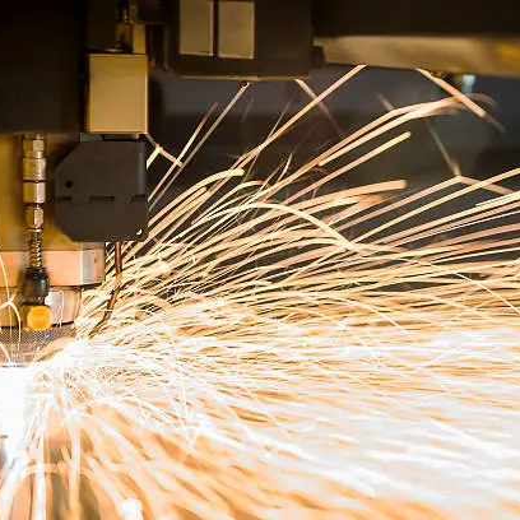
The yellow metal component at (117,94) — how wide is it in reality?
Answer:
2.4 centimeters.
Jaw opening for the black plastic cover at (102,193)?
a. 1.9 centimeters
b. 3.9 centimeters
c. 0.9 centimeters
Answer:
b. 3.9 centimeters
